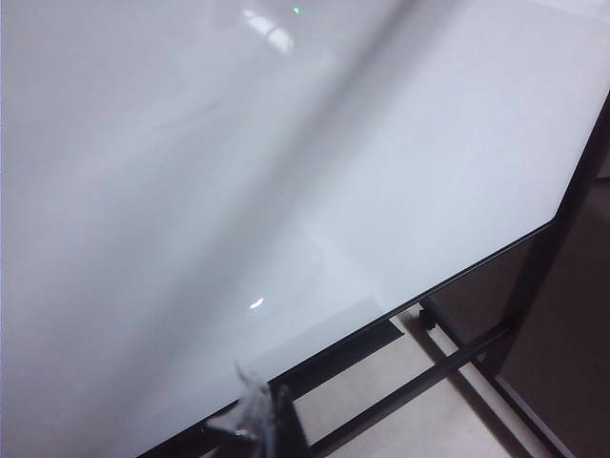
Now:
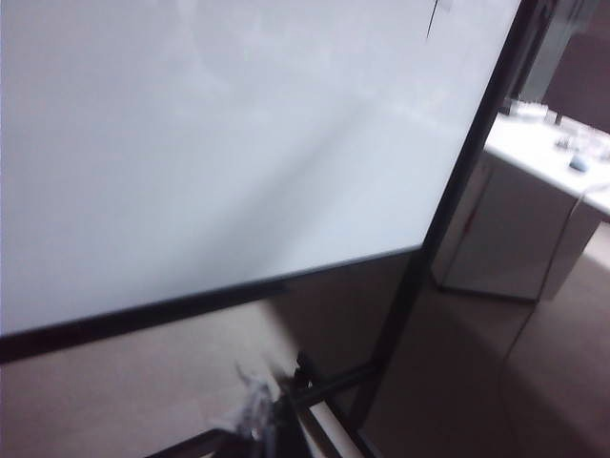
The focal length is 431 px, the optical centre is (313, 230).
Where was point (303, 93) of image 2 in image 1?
[372, 162]
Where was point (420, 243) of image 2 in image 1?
[552, 216]
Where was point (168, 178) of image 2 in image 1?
[242, 303]
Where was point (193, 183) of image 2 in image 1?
[269, 295]
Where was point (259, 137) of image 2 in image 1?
[330, 227]
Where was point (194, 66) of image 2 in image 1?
[233, 206]
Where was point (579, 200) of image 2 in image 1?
out of view
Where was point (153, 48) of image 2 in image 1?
[180, 216]
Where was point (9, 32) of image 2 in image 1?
[21, 283]
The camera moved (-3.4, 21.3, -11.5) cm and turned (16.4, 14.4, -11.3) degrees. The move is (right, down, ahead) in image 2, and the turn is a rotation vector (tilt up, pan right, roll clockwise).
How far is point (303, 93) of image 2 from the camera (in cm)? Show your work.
In image 1: (372, 162)
Lens distortion: small
Corrected for the turn = (372, 162) rotated by (-16.4, -14.4, 11.3) degrees = (263, 288)
Shift in y = 288 - 93 = 195 px
Pixels from centre = 288 - 230 = 58 px
Depth = (focal length * move down - pixels from centre * move ahead) / shift = (431 * 21.3 - 58 * (-11.5)) / 195 = (9180.3 - (-667)) / 195 = 9847.3 / 195 = 50.5 cm
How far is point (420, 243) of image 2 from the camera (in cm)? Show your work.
In image 1: (552, 216)
Lens distortion: small
Corrected for the turn = (552, 216) rotated by (-16.4, -14.4, 11.3) degrees = (419, 372)
Shift in y = 372 - 243 = 129 px
Pixels from centre = 372 - 230 = 142 px
Depth = (focal length * move down - pixels from centre * move ahead) / shift = (431 * 21.3 - 142 * (-11.5)) / 129 = (9180.3 - (-1633)) / 129 = 10813.3 / 129 = 83.8 cm
